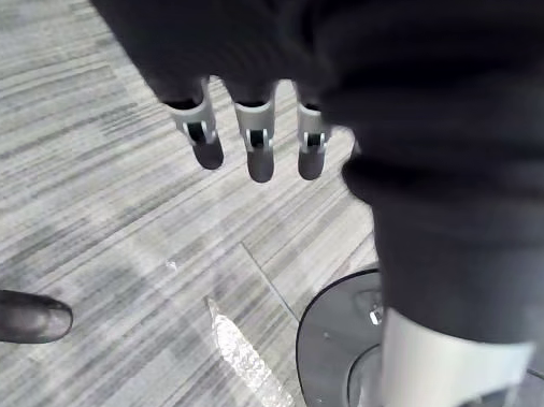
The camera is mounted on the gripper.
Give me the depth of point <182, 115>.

Its depth is about 5.3 inches.

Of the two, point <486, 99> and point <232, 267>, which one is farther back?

Point <232, 267> sits farther back.

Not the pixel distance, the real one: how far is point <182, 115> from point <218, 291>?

The distance is about 21.6 inches.

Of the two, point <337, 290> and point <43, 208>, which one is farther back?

Point <43, 208> is further away.

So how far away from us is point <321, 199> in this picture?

33.8 inches from the camera.

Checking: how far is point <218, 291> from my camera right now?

About 25.0 inches.

